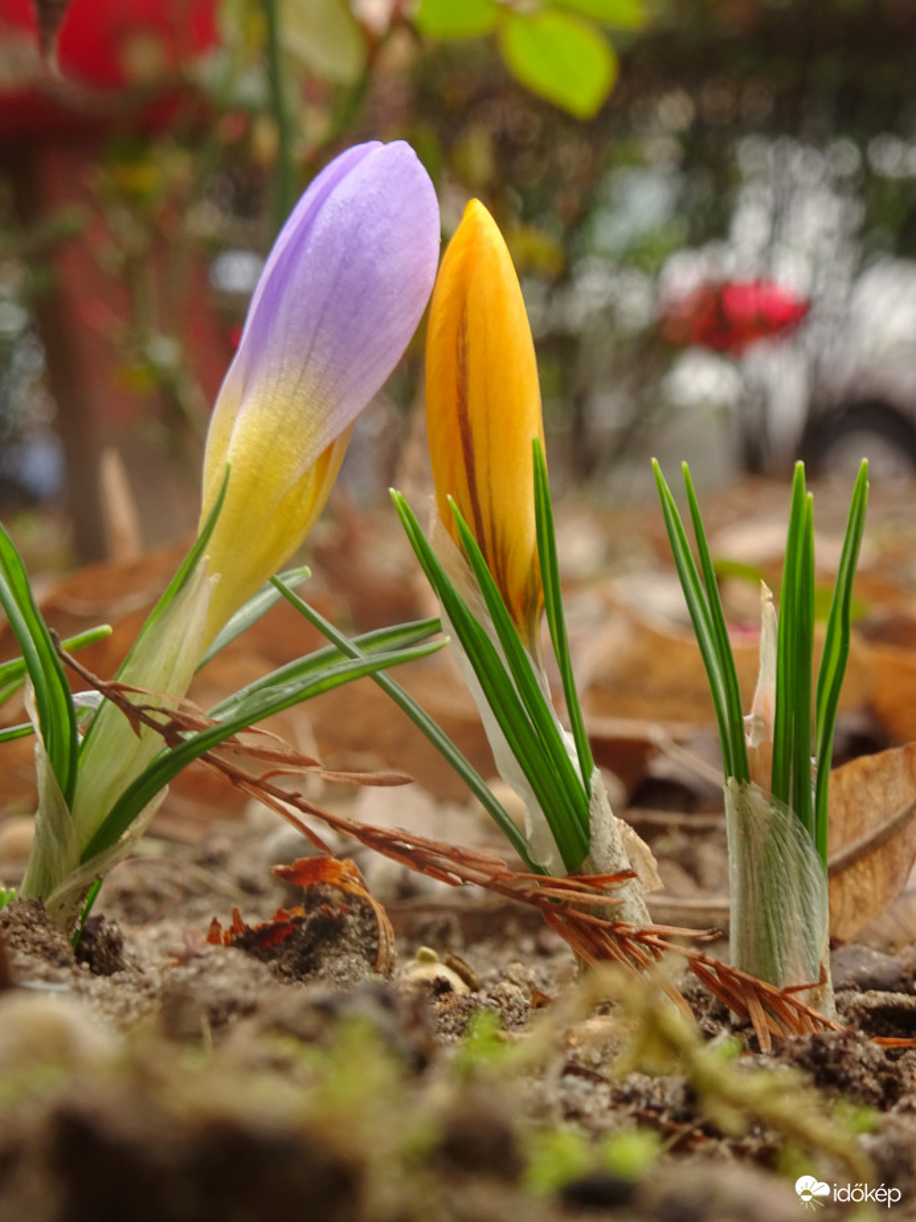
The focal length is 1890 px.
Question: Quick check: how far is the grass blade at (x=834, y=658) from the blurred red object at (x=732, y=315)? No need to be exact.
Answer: Somewhere around 71 cm.

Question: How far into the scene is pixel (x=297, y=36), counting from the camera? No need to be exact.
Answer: Depth: 37 cm.

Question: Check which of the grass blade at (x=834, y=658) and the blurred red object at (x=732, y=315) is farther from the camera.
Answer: The blurred red object is the farther one.

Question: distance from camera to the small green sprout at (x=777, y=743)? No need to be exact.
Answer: About 17 cm from the camera.

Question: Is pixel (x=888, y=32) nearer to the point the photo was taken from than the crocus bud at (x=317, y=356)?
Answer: nope

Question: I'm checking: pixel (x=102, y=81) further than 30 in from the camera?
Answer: nope

